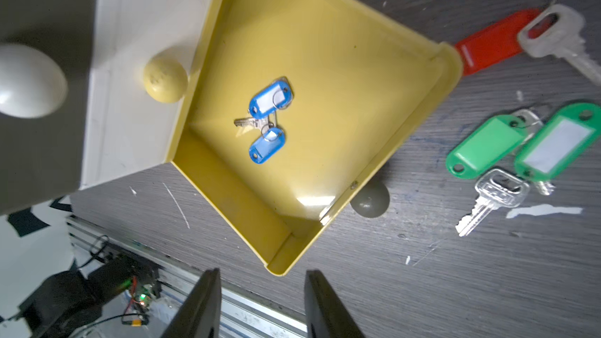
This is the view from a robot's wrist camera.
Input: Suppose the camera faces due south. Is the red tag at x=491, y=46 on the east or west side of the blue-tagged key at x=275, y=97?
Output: West
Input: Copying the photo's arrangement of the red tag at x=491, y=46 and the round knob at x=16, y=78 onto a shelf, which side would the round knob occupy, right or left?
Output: Left
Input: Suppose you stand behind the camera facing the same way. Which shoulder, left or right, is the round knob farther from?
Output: Right
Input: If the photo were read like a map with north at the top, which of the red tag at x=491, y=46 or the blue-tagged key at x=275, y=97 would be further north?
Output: The red tag
